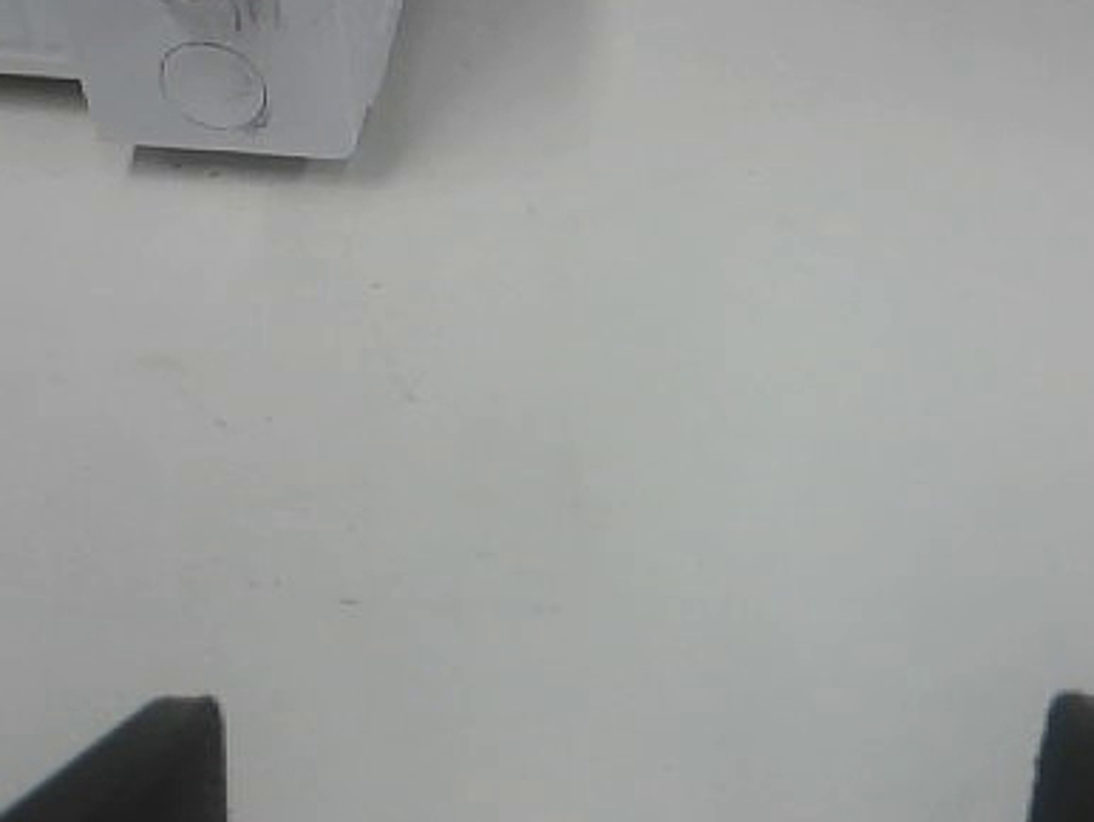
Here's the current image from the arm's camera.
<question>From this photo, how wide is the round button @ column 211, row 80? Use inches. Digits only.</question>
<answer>1.4</answer>
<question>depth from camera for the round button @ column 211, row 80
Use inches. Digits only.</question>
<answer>19.4</answer>
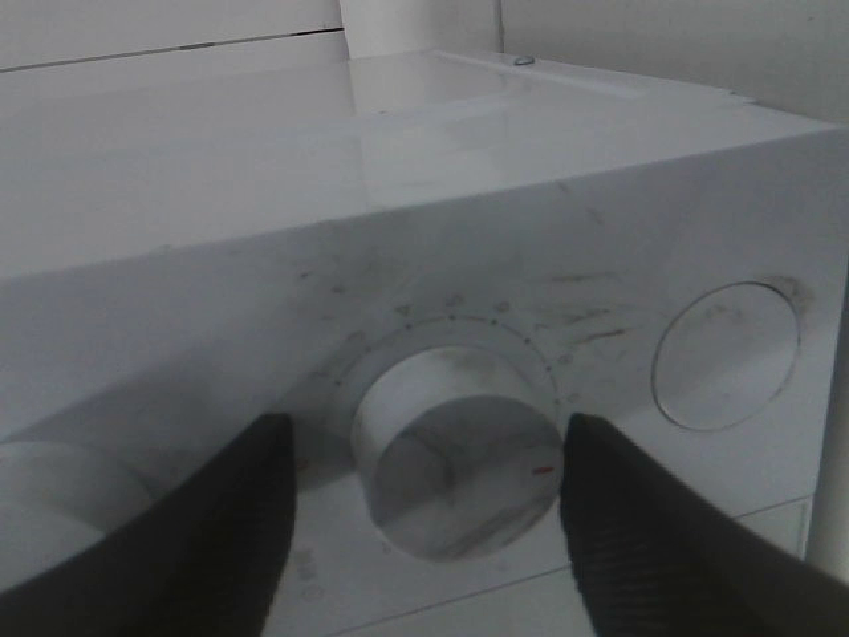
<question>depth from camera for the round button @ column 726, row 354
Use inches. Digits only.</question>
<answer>5.6</answer>
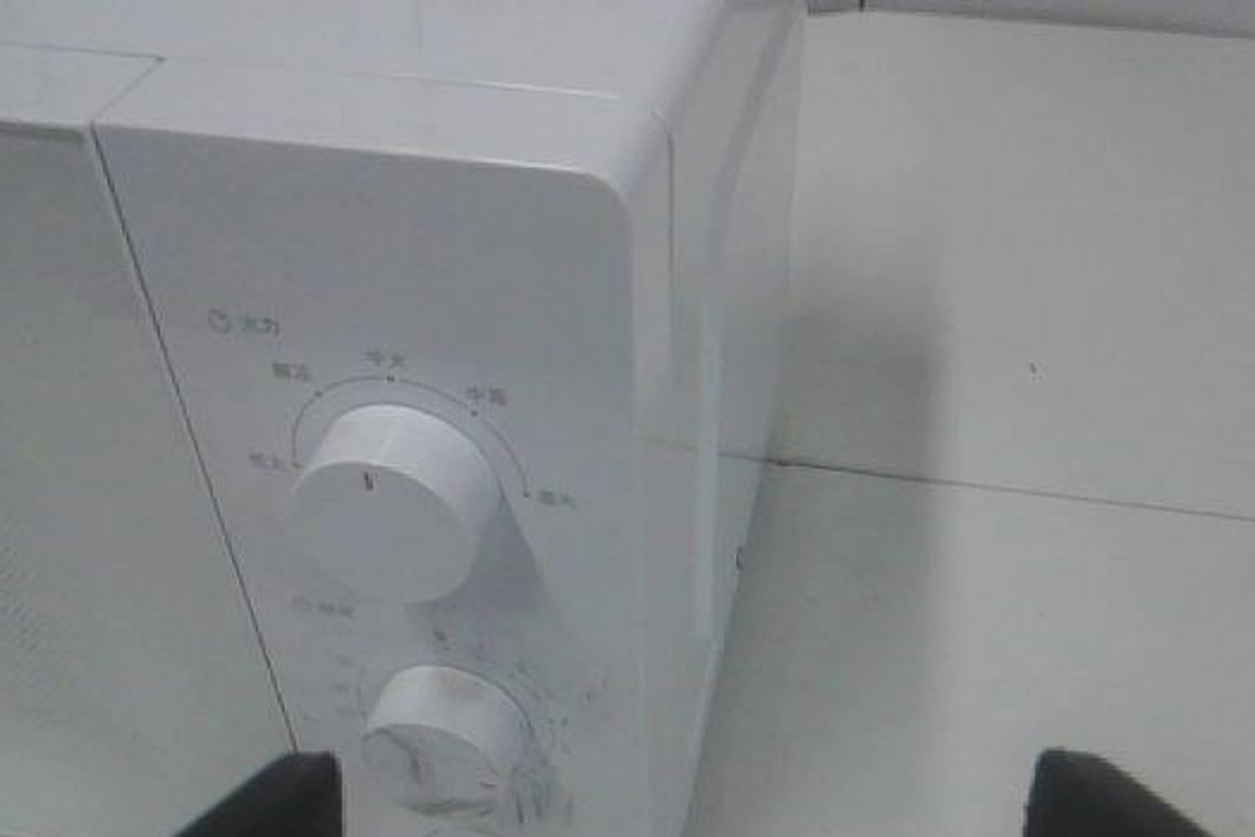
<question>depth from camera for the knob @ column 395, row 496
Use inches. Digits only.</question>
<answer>8.7</answer>
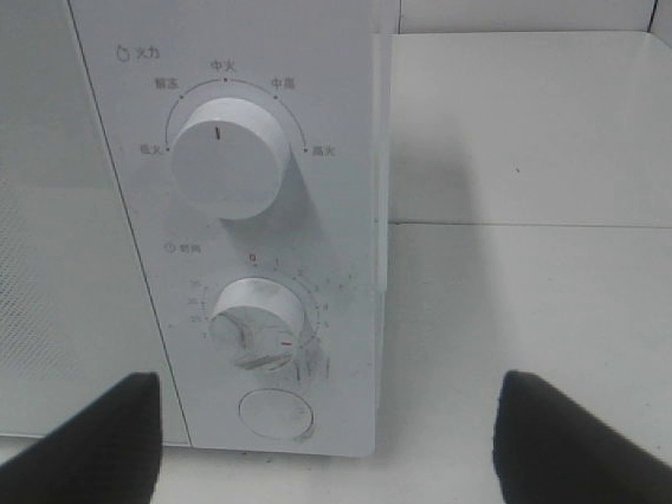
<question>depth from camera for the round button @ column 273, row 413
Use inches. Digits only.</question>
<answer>11.1</answer>
